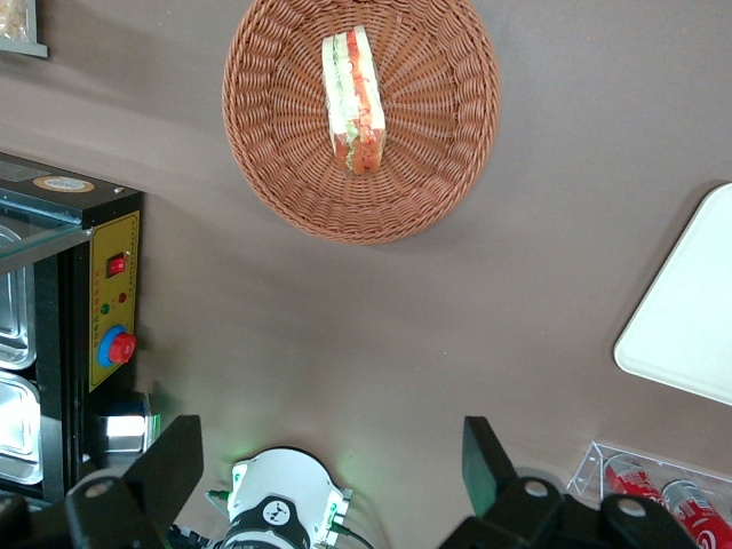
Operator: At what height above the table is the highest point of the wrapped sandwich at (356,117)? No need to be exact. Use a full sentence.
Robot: The top of the wrapped sandwich at (356,117) is 13 cm above the table.
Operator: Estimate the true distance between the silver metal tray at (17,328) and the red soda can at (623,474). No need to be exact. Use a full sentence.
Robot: The red soda can at (623,474) lies at a distance from the silver metal tray at (17,328) of about 84 cm.
